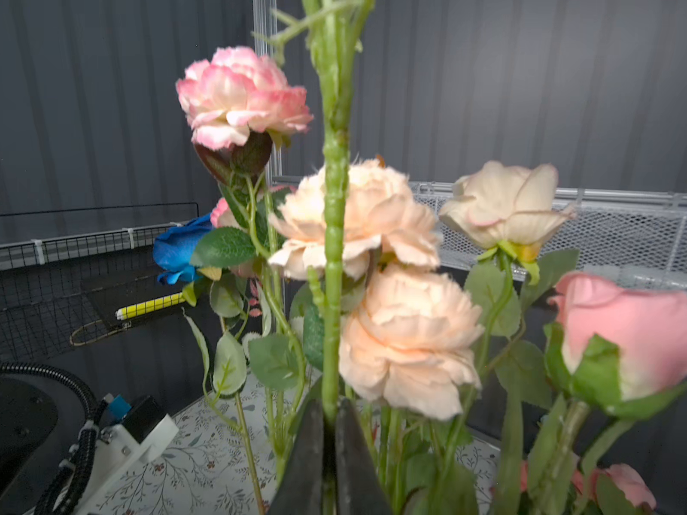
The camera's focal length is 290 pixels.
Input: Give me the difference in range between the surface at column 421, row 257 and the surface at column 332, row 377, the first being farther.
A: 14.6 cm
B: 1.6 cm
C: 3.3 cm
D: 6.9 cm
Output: C
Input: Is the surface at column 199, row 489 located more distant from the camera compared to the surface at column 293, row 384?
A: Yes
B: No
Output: A
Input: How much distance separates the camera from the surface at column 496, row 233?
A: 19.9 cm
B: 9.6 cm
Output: A
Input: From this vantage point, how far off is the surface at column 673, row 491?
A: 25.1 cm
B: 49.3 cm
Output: B
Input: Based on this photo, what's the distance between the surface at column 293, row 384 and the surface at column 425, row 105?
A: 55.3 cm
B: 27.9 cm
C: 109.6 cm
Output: A
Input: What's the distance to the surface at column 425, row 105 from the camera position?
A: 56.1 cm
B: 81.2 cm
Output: A
